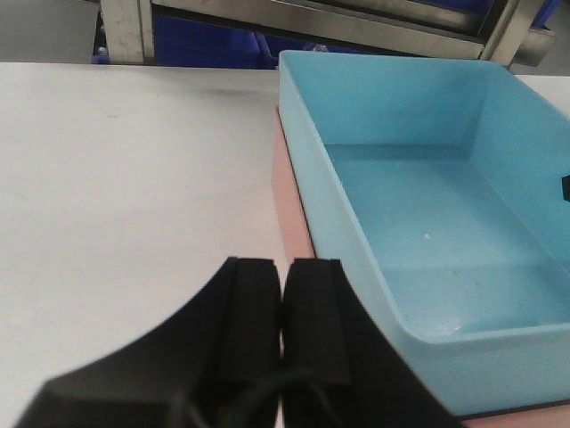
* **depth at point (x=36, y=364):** 30.5 centimetres
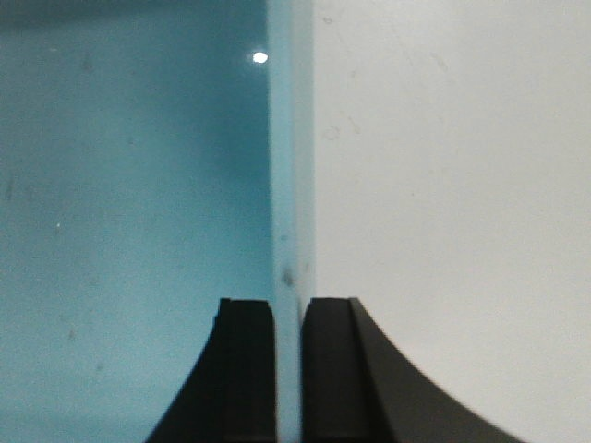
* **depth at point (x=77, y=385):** 21.7 centimetres
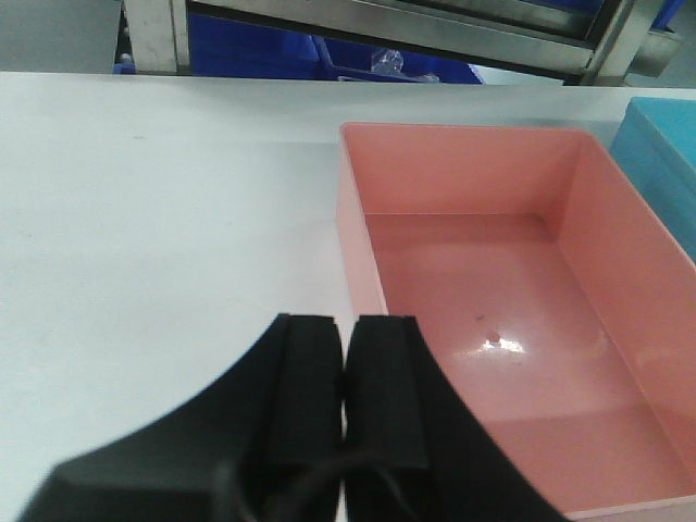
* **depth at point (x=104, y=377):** 35.7 centimetres
